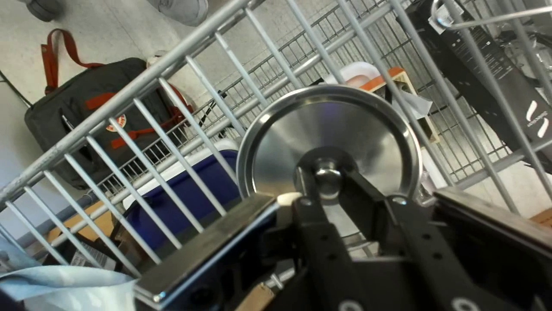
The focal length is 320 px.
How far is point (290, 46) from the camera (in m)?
0.819
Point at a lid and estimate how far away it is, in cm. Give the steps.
Pixel: (336, 117)
Edge pixels: (242, 140), (416, 140)
Size in pixels = 416 - 242 = 174 px
Actual size ~ 10.3 cm
Distance from the camera = focal length * actual size / size in pixels = 320 * 10.3 / 174 = 18.9 cm
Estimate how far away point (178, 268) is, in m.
0.090
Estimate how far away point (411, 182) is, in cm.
18.9
